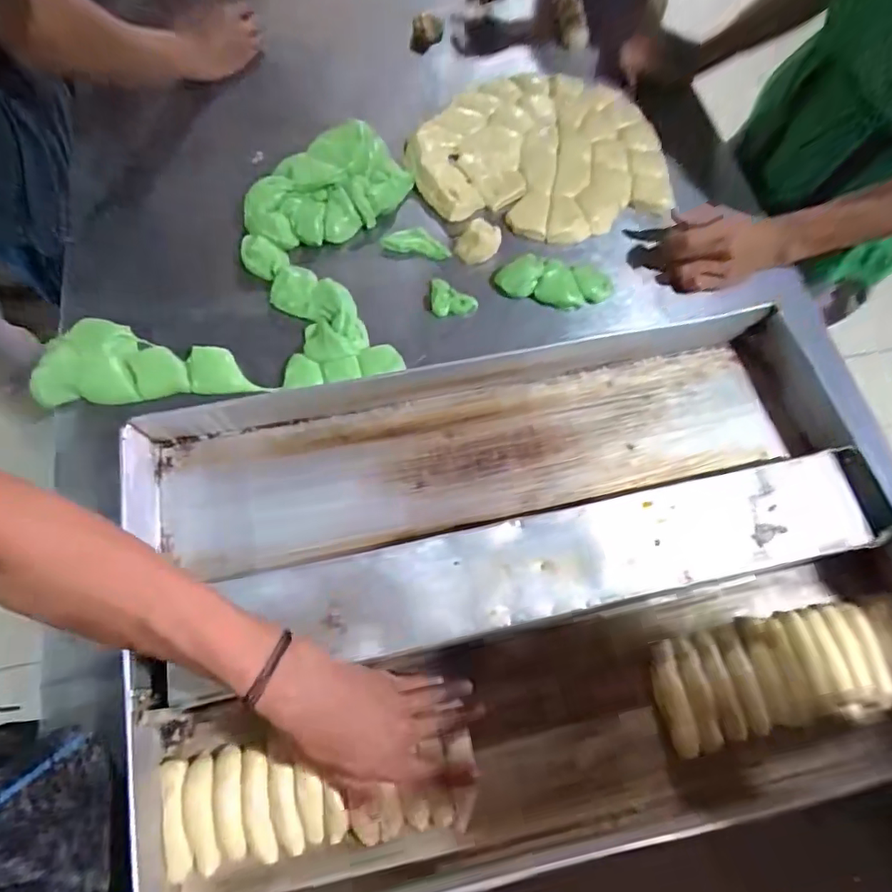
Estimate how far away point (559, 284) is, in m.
0.664
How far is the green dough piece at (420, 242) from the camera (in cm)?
70.2
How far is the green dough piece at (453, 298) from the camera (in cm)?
67.8
